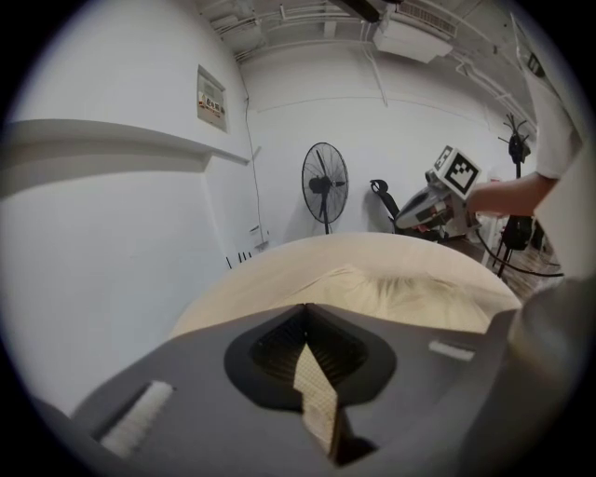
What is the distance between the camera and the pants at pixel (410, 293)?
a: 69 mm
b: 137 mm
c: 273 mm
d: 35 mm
c: 273 mm
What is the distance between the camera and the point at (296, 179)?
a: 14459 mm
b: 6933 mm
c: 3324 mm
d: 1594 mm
d: 1594 mm
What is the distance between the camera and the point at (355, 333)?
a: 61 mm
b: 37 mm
a: 61 mm
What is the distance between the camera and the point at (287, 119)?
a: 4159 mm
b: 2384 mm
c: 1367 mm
c: 1367 mm
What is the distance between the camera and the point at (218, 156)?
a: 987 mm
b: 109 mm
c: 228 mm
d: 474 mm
a: 987 mm
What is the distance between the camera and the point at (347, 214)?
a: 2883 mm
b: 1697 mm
b: 1697 mm
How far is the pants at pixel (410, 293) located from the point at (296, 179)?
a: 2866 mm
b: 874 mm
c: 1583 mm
c: 1583 mm
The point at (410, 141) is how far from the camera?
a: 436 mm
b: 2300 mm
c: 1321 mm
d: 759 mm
c: 1321 mm
